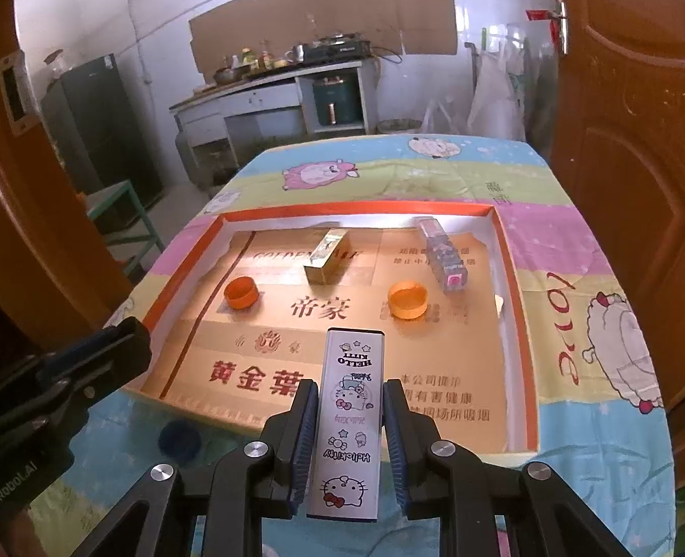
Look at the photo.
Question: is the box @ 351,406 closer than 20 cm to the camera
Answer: Yes

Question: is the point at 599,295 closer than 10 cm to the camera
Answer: No

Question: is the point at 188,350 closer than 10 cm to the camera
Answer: No

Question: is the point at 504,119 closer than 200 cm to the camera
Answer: Yes

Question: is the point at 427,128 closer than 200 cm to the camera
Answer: Yes

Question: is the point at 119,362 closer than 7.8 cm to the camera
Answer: No

